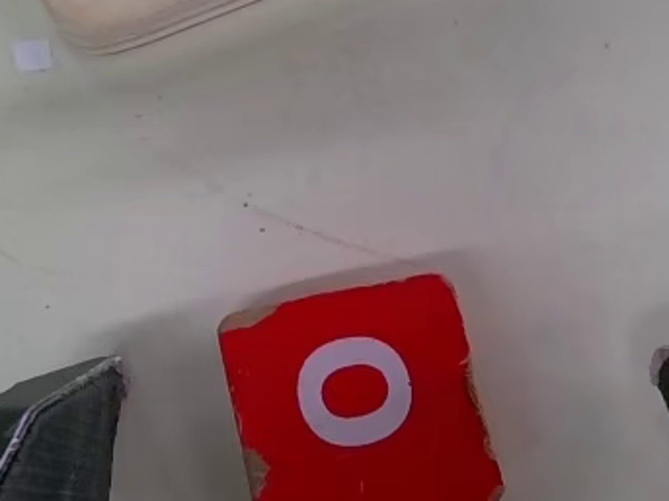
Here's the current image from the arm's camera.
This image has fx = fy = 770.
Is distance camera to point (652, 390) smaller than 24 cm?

yes

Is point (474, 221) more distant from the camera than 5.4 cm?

yes

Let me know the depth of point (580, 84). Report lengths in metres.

Close to 0.116 m.

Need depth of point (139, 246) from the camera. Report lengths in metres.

Roughly 0.106 m from the viewpoint.

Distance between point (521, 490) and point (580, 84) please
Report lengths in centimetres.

Just about 5.9 cm.

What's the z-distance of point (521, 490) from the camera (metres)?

The camera is 0.098 m from point (521, 490).

